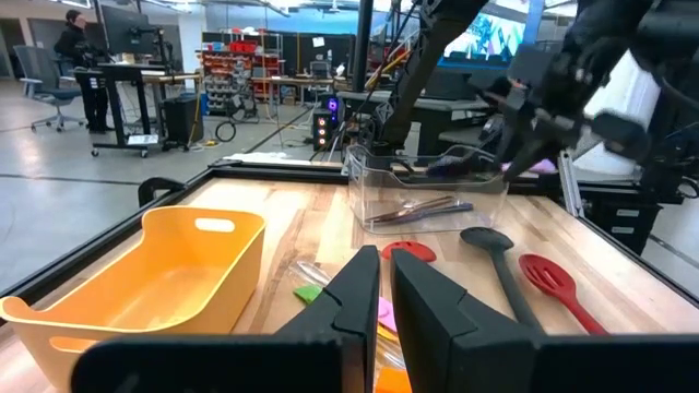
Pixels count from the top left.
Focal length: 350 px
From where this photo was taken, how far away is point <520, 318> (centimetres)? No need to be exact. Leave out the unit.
37

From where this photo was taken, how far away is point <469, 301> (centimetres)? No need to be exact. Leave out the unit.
7

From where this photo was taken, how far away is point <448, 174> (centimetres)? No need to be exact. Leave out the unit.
54

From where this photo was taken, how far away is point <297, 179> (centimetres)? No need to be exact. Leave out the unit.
76

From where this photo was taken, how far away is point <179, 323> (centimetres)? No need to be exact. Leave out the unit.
24

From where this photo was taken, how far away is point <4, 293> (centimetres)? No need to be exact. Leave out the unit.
36

